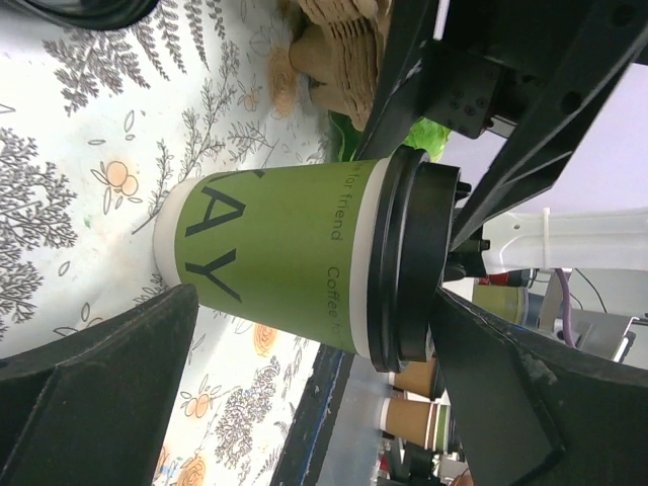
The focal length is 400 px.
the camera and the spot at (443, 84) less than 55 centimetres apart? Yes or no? yes
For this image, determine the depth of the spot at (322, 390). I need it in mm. roughly 420 millimetres
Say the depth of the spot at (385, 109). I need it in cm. roughly 20.8 centimetres
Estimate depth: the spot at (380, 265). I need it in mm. roughly 124 millimetres
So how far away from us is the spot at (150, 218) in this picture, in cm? roughly 17.2 centimetres
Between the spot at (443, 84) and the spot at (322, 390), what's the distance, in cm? roughly 31.8 centimetres
